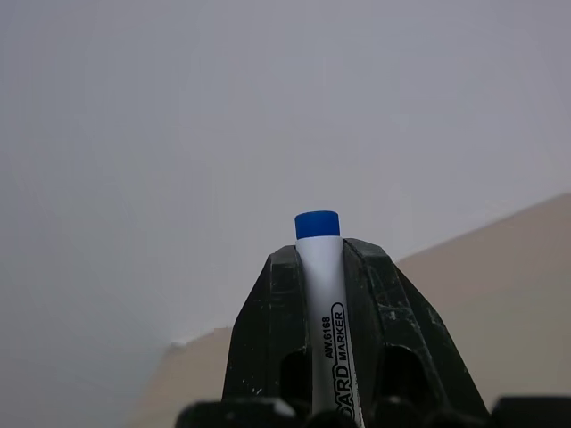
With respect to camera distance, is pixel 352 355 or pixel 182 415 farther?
pixel 352 355

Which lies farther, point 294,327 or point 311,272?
point 311,272

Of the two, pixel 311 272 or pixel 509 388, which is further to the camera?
pixel 509 388

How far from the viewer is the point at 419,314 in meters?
0.065

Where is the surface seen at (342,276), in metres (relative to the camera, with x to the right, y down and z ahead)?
(0.015, 0.016, 0.090)

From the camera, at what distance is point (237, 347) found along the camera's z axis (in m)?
0.063

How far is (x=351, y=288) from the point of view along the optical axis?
0.277 ft

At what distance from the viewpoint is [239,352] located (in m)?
0.062

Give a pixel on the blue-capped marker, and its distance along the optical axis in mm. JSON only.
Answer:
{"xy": [324, 303], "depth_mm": 87}

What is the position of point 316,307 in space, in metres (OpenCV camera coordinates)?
(0.008, 0.023, 0.087)

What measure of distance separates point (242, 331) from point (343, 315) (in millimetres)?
31

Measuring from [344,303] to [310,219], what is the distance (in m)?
0.023

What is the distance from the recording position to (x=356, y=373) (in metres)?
0.075

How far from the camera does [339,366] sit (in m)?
0.083

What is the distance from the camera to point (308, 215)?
0.096m

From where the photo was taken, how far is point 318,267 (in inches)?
3.52
